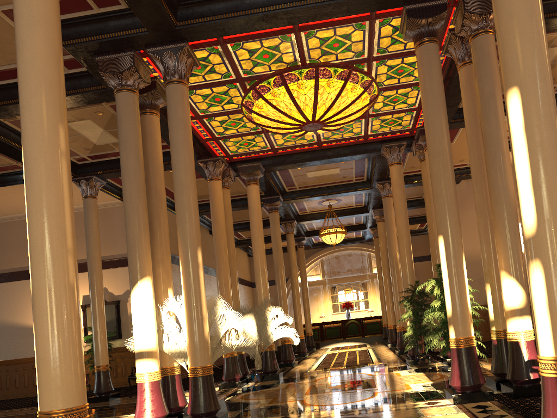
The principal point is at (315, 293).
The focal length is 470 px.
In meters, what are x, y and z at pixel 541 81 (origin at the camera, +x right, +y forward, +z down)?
(1.65, 3.51, -1.57)

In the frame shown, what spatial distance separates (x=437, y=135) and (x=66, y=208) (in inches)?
204

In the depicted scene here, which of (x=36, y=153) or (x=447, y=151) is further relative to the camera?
(x=447, y=151)

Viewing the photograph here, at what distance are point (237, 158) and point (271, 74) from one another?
4482 mm

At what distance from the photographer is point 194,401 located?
7.03 m

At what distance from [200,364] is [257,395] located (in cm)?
301

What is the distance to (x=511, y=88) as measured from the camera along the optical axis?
362 cm

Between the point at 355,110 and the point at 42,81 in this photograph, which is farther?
the point at 355,110

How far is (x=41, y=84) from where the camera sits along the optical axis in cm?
388

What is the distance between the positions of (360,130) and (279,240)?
5.30 m

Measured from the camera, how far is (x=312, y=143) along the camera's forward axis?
41.7 ft

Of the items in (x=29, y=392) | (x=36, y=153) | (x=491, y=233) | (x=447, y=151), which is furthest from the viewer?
(x=29, y=392)

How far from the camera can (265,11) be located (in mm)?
6845

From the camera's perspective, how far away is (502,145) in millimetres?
6895

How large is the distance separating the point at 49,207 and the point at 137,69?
461 centimetres

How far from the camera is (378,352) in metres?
17.9

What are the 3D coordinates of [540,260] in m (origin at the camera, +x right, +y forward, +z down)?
(1.65, 3.49, -0.24)

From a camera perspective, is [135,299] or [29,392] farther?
[29,392]

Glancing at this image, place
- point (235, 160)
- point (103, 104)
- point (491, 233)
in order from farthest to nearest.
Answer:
point (235, 160) > point (103, 104) > point (491, 233)

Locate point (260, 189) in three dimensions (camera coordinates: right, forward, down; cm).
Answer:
(-195, 1637, -360)

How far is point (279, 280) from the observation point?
16.2m

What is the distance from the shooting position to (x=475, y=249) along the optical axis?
17.4 meters

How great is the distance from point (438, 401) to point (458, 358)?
73cm
